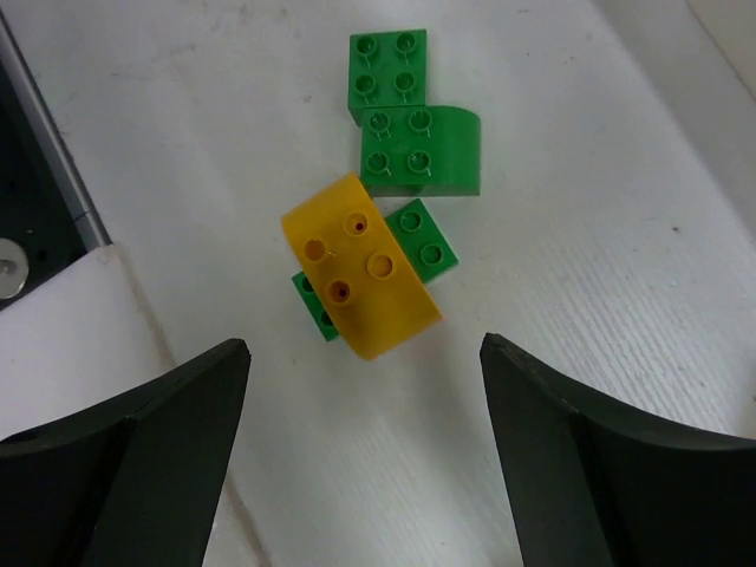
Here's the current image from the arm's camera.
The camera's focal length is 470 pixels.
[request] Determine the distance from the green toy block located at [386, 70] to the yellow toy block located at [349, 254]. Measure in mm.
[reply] 84 mm
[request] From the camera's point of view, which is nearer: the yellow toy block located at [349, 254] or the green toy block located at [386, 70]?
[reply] the yellow toy block
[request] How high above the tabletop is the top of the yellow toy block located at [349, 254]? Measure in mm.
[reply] 52 mm
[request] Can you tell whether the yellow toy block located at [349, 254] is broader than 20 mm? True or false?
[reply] true
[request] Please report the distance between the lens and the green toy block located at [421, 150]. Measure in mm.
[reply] 176 mm
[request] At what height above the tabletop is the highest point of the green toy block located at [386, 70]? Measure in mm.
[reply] 23 mm
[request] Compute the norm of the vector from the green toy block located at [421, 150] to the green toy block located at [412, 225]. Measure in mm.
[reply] 29 mm
